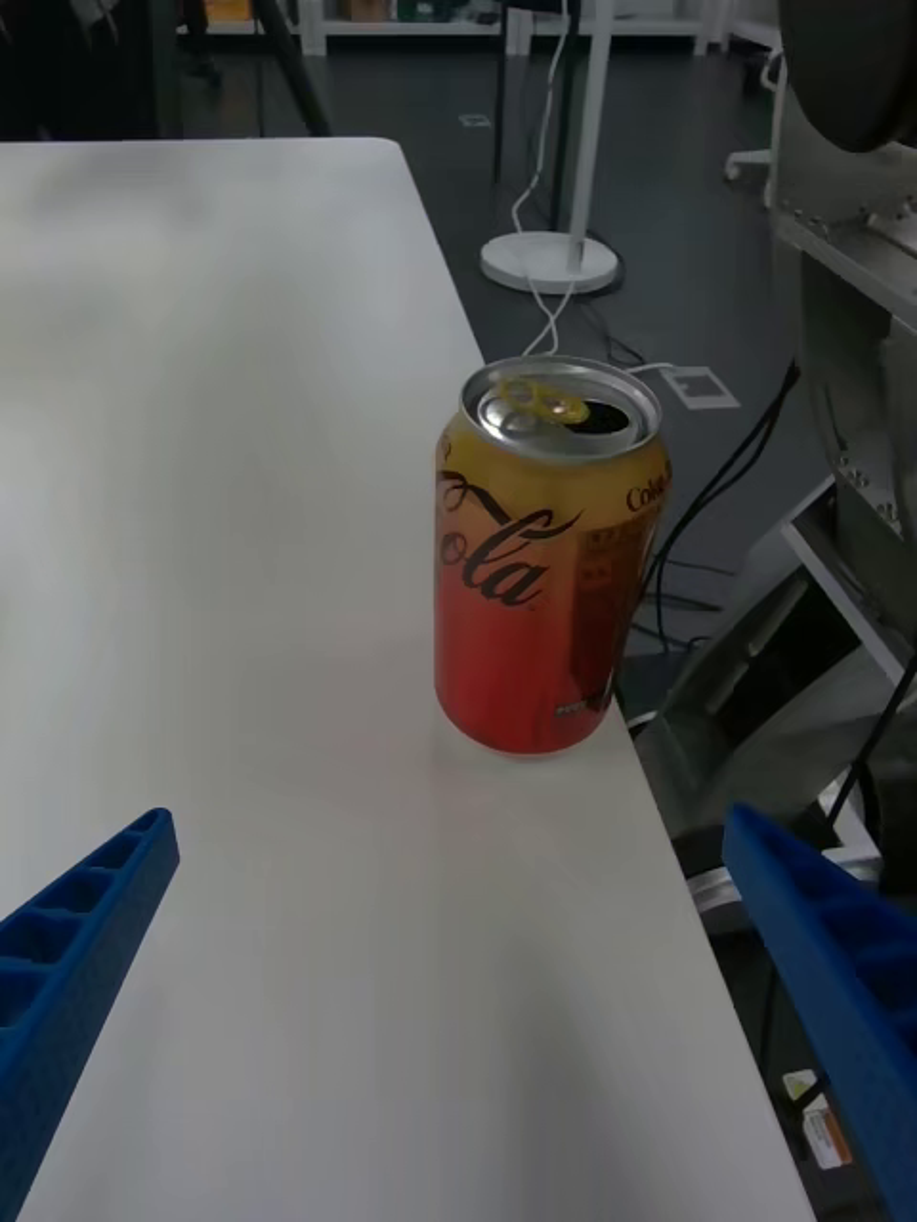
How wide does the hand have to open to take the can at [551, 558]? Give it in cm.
6.2 cm
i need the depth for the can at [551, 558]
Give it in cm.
19.9 cm
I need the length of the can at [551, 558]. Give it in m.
0.130 m
